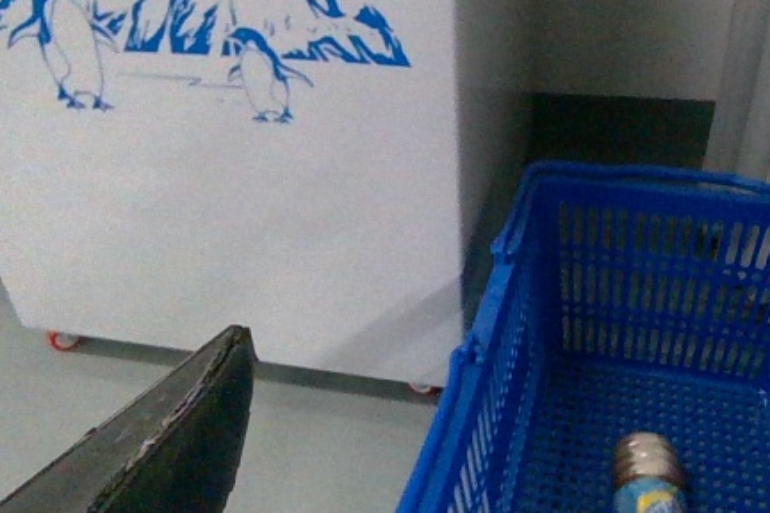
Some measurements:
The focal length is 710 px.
**Identify whether the blue basket at (444, 506) is left or right of the gripper in the image.**
left

**Would moving the gripper 0.1 metres in its pointing direction leave it still before the blue basket at (444, 506)?**
yes

**How far vertically does the blue basket at (444, 506) sit from the gripper's forward line, in the gripper's own frame?**
down: 0.298 metres

